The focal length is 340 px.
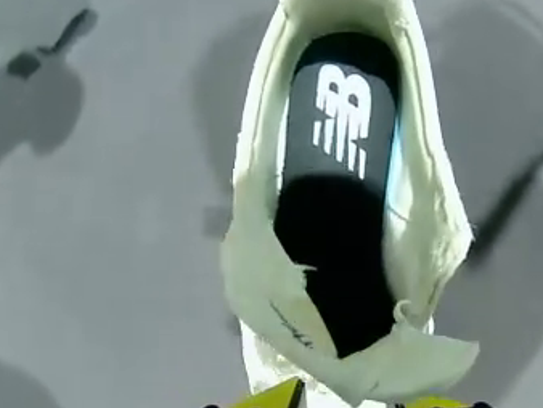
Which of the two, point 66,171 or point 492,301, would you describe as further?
point 66,171

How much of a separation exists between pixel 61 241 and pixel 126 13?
0.193 m

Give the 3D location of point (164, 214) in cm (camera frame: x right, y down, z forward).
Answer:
(-7.5, 0.5, 23.1)

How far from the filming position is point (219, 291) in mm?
224

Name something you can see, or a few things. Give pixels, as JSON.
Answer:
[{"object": "tongue", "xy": [355, 359]}]

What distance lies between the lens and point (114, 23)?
241 millimetres

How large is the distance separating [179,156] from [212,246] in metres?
0.066

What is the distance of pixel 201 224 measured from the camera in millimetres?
226

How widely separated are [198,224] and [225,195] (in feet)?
0.088

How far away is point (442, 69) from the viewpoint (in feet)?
0.656

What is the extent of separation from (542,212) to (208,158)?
0.781ft

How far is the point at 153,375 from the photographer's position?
0.768 feet

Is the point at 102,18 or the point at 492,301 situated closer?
the point at 492,301

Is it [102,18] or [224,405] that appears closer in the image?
[224,405]

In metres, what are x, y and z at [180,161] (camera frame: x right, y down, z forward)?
(-0.063, -0.030, 0.229)

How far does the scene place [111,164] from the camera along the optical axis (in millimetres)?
238

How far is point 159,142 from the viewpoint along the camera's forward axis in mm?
232

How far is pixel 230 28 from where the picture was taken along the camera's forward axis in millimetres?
224
